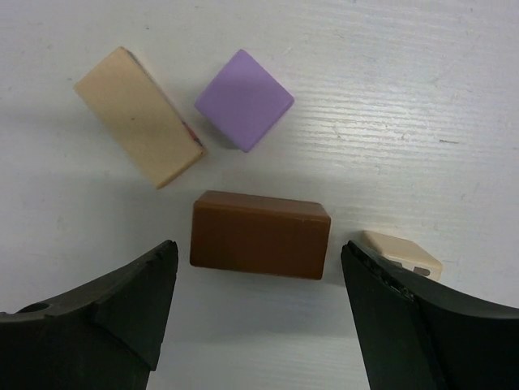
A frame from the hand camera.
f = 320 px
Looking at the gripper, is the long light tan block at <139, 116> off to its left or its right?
Left, I think.
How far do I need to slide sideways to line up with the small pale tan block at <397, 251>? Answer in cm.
Roughly 6.4 cm to the right.
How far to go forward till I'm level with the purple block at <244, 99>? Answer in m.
Close to 0.031 m.
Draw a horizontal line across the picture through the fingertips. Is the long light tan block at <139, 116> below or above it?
The long light tan block at <139, 116> appears above the fingertips in the picture.
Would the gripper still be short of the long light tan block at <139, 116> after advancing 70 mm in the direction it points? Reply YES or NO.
NO
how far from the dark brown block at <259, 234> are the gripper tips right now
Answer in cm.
roughly 1.4 cm
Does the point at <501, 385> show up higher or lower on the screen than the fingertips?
In the frame, the point at <501, 385> appears lower than the fingertips.
